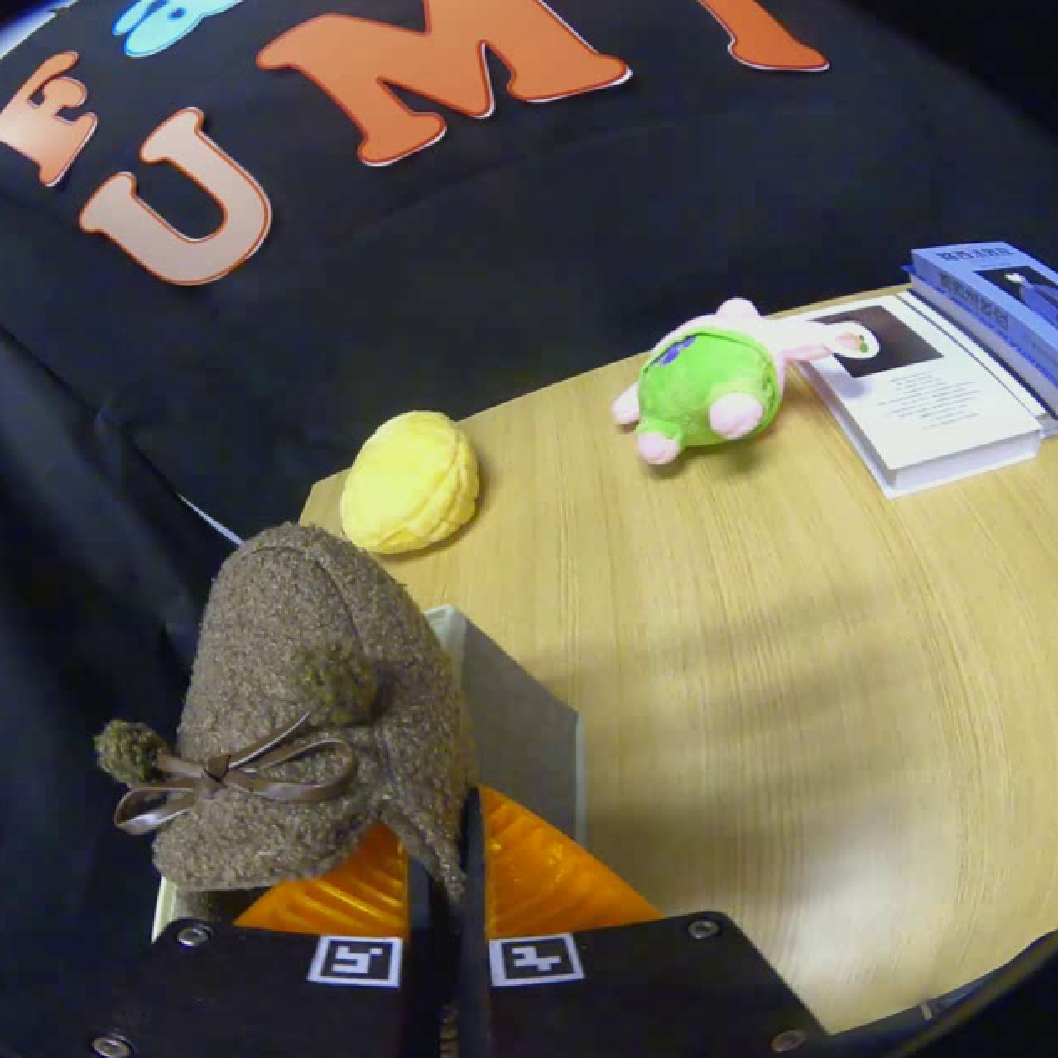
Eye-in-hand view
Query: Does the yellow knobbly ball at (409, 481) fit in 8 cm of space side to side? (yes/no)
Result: no
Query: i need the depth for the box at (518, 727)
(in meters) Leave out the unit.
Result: 0.273
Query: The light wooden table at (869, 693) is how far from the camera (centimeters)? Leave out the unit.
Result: 25.1
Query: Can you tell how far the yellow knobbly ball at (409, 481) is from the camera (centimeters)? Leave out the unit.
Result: 52.4
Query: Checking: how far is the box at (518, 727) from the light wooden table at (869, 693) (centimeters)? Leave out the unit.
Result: 21.8
